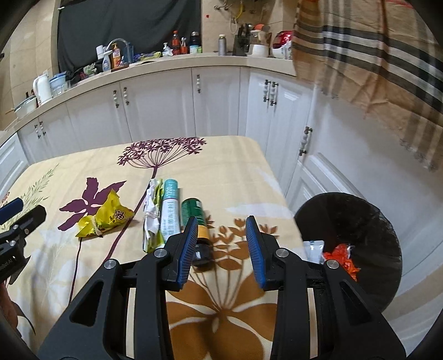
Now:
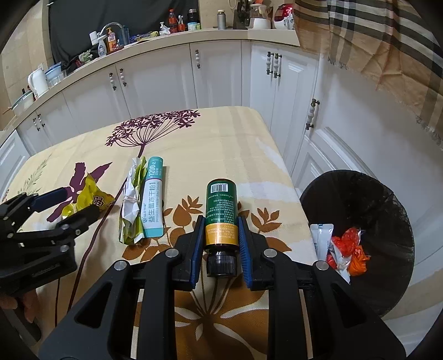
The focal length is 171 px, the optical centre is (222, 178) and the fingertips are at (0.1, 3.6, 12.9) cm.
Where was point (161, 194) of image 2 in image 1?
[178, 212]
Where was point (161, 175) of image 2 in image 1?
[177, 195]
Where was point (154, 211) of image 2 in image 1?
[173, 226]
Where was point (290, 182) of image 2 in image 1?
[285, 203]
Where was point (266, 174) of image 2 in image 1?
[264, 196]
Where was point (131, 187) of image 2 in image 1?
[151, 205]
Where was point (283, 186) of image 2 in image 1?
[279, 206]
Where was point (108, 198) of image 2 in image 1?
[129, 213]
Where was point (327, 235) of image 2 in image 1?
[318, 250]
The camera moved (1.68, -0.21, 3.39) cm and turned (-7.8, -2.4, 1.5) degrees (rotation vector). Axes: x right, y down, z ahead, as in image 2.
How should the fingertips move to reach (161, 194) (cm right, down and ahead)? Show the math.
In image 1: (178, 212)
Lens distortion: small
Corrected for the turn = (178, 212) rotated by (7.8, 2.4, -1.5) degrees = (187, 189)
Parallax in x = 187 - 161 = 26 px
Pixels from centre = 187 - 222 = -35 px
Depth = (focal length * move right - pixels from centre * move ahead) / parallax = (171 * 1.68 - (-35) * 3.39) / 26 = (287.28 - (-118.65)) / 26 = 405.93 / 26 = 15.6 cm
Right of the camera: about -5.8 cm
Down from the camera: about 1.5 cm
From the fingertips = (right, down, depth) - fingertips = (-5.8, 1.5, 15.6) - (0.1, 3.6, 12.9) = (-5.9, -2.1, 2.7) cm
Is that point where the fingertips would close? no
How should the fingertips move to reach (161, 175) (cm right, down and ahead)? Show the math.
In image 1: (177, 195)
Lens distortion: too large to triangulate
Estimated depth: about 16.7 cm
Right of the camera: about -6.2 cm
Down from the camera: about -0.3 cm
From the fingertips = (right, down, depth) - fingertips = (-6.2, -0.3, 16.7) - (0.1, 3.6, 12.9) = (-6.3, -3.9, 3.8) cm
Is that point where the fingertips would close? no
